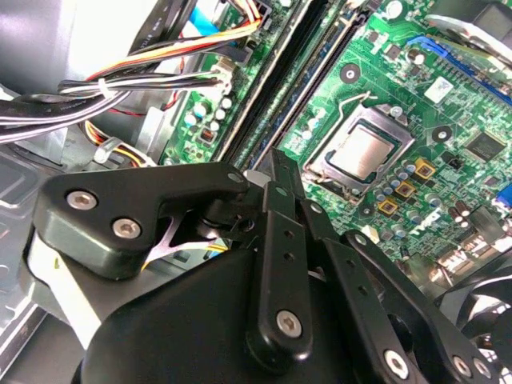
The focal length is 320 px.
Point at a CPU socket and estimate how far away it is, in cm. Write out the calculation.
Position in the image: (362, 146)
Edges: (332, 190), (390, 109)
Size in pixels = √((390 - 332)² + (190 - 109)²) = 100 px
True size ≈ 6.9 cm
Distance from the camera = focal length × true size / size in pixels = 320 × 6.9 / 100 = 22.1 cm
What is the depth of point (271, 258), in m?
0.081
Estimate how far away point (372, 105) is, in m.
0.199
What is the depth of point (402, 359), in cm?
6.9
